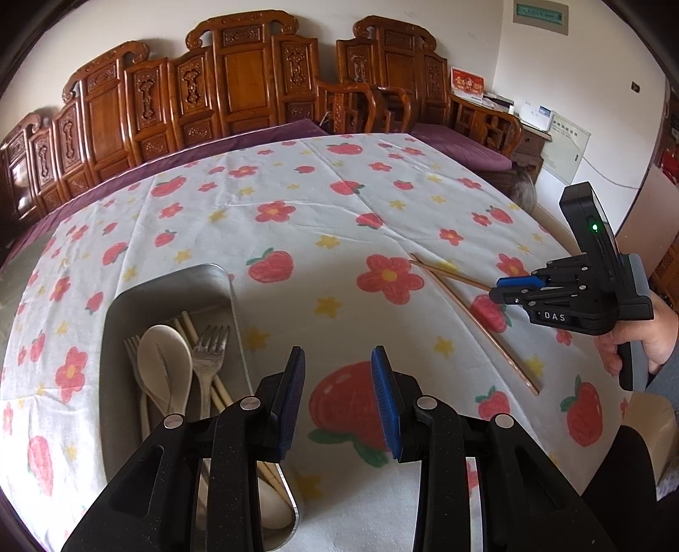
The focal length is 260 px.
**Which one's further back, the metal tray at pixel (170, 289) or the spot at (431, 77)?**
The spot at (431, 77).

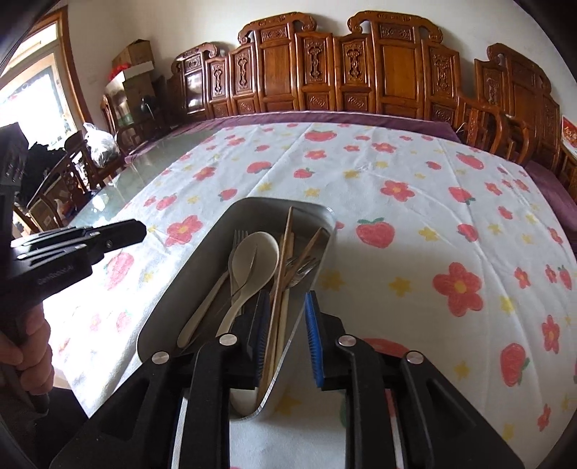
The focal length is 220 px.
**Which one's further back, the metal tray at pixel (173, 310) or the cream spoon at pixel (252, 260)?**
The cream spoon.

